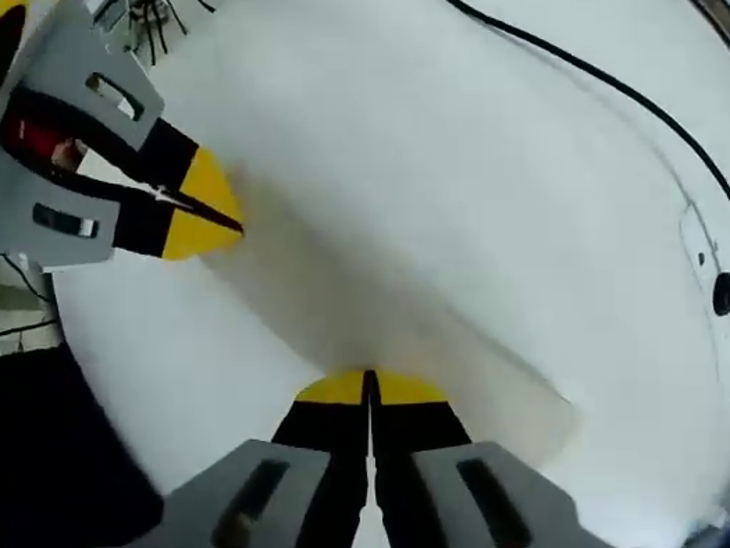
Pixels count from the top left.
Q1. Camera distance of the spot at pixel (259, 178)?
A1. It's about 16.9 cm away.

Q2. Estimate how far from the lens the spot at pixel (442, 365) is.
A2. I'd estimate 14.8 cm.

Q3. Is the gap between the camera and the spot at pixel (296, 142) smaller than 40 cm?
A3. yes

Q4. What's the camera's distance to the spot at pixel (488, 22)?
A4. Approximately 13.9 cm.

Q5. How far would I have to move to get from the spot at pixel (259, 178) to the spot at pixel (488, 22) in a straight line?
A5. Roughly 19.9 cm in a straight line.

